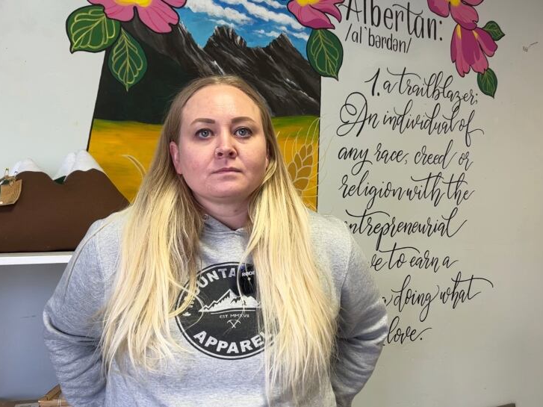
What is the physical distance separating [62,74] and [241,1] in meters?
0.65

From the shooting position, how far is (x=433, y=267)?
1719 millimetres

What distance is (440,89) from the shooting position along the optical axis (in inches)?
68.1

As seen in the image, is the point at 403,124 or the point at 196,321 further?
the point at 403,124

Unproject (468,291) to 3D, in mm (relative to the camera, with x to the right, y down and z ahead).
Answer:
(868, 389, 1789)

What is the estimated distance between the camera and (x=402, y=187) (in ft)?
5.47

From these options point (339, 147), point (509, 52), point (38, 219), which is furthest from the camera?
point (509, 52)

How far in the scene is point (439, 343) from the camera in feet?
5.70

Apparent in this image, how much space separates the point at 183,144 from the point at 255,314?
38 centimetres

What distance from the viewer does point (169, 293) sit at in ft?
2.61

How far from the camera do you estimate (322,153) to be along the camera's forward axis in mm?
1528

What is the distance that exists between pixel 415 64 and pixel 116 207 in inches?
52.5

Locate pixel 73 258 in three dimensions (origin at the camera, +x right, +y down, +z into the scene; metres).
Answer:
(-0.42, 0.12, 0.84)

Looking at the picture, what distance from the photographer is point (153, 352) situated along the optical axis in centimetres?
76

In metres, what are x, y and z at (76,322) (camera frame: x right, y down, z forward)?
(-0.41, 0.25, 0.84)

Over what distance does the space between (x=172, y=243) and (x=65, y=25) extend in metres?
0.85

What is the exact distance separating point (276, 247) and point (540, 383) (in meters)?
1.86

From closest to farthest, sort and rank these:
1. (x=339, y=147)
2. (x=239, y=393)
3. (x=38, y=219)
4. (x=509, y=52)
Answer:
1. (x=239, y=393)
2. (x=38, y=219)
3. (x=339, y=147)
4. (x=509, y=52)

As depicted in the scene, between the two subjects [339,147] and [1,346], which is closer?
[1,346]

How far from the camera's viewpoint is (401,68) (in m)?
1.67

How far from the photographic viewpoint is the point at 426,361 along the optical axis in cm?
171

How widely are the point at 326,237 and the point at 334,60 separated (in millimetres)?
892

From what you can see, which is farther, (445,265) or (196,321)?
(445,265)
